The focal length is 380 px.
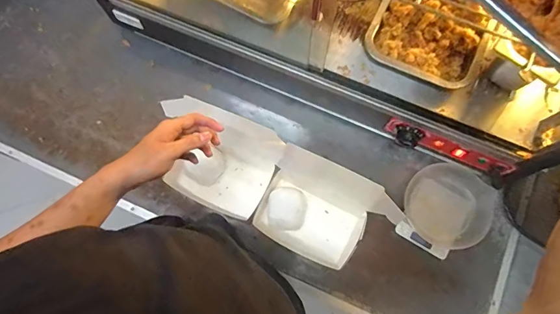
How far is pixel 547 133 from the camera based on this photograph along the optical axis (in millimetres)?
652

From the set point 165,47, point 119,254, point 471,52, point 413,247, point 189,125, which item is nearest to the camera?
point 119,254

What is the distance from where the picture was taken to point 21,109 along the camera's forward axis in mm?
817

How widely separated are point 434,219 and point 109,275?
59.2cm

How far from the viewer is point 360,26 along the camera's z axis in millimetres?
714

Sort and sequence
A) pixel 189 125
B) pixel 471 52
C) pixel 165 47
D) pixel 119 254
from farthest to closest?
pixel 165 47, pixel 471 52, pixel 189 125, pixel 119 254

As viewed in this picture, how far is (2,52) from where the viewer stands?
0.857m

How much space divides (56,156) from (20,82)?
209 millimetres

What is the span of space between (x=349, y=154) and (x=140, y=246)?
1.620 feet

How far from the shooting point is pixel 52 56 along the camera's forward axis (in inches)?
33.71

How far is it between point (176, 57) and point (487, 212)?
0.706m

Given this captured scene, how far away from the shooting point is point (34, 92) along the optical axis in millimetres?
834

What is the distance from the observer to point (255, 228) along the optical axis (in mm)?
738

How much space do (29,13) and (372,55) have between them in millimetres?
785

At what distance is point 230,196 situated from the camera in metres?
0.761

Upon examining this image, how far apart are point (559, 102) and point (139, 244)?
71.6 centimetres

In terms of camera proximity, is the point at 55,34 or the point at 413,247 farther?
the point at 55,34

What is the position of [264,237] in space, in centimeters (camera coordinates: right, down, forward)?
(-3.1, 15.6, 73.6)

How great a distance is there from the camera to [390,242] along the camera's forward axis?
728 mm

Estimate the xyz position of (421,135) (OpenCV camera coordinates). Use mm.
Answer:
(262, -39, 703)

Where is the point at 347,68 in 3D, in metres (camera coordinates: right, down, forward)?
(0.123, -0.162, 0.692)

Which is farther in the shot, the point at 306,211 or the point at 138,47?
the point at 138,47

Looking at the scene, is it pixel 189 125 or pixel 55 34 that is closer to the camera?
pixel 189 125
